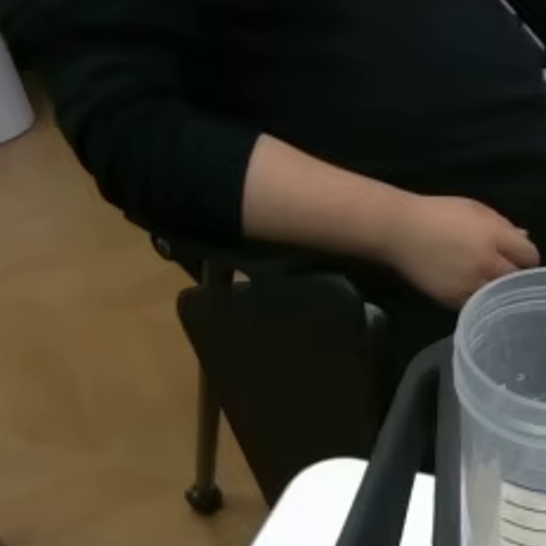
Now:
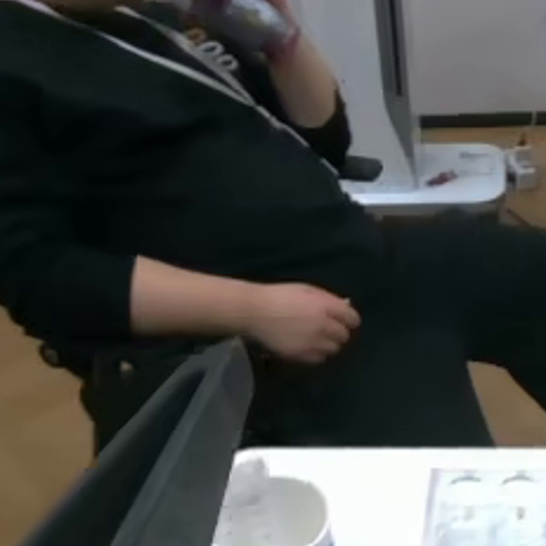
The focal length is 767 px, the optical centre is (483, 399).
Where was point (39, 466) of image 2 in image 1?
[171, 350]
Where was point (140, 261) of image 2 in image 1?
[264, 141]
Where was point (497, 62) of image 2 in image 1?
out of view
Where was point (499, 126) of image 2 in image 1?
out of view
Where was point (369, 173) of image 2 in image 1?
out of view
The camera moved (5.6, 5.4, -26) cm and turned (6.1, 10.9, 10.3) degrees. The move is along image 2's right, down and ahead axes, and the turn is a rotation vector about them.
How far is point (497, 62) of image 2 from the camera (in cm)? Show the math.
Same point in image 1: out of view, so can't triangulate
Depth by eye ≈ 325.5 cm
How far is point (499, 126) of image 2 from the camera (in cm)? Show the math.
Same point in image 1: out of view, so can't triangulate
Depth by eye ≈ 335.4 cm
